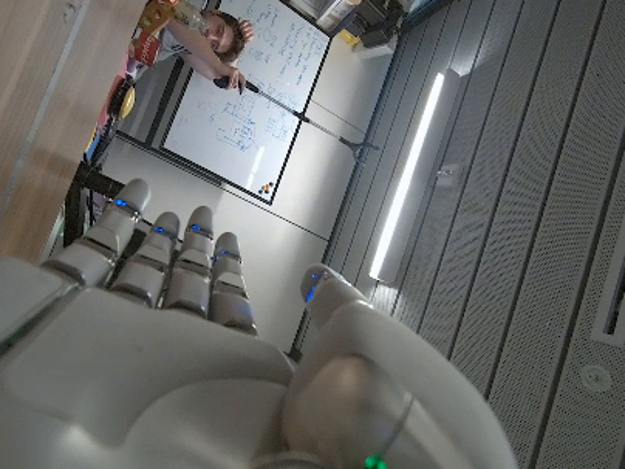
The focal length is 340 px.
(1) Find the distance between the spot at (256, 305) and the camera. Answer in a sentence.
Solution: It's about 259 centimetres away.
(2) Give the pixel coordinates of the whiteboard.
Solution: (259, 75)
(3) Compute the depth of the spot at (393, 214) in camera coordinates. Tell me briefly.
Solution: 214 centimetres, roughly.
